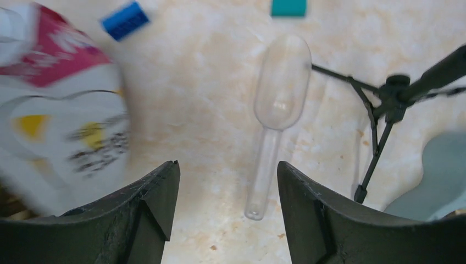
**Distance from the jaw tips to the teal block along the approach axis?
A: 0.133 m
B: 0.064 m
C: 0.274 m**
C: 0.274 m

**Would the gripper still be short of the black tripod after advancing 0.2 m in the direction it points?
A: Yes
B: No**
B: No

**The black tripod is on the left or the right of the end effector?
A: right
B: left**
A: right

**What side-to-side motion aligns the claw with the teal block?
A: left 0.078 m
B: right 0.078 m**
B: right 0.078 m

